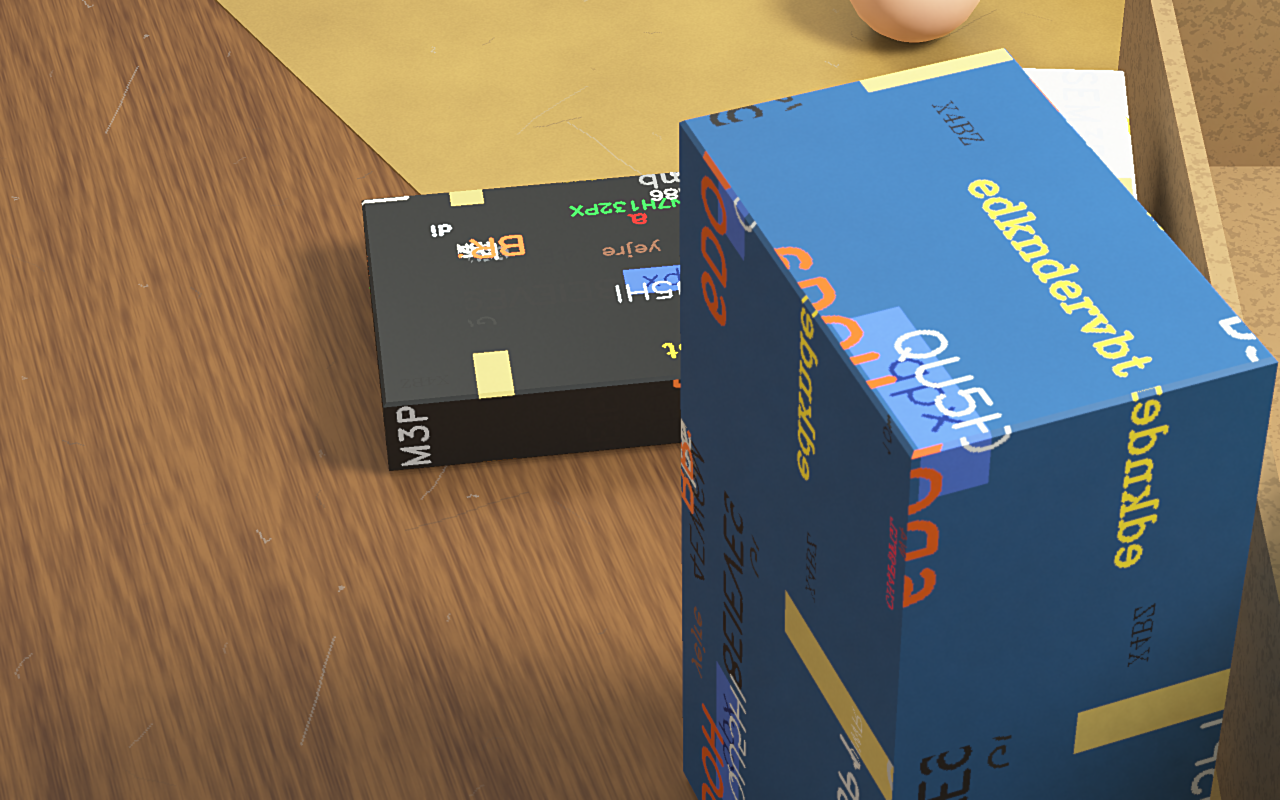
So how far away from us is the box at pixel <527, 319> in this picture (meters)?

0.717

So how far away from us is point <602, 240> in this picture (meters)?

0.741

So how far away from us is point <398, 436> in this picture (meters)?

0.699

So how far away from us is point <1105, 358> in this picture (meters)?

0.472

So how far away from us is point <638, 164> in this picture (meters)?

0.802

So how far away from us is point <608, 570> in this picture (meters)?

0.680

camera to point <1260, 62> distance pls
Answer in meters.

0.771

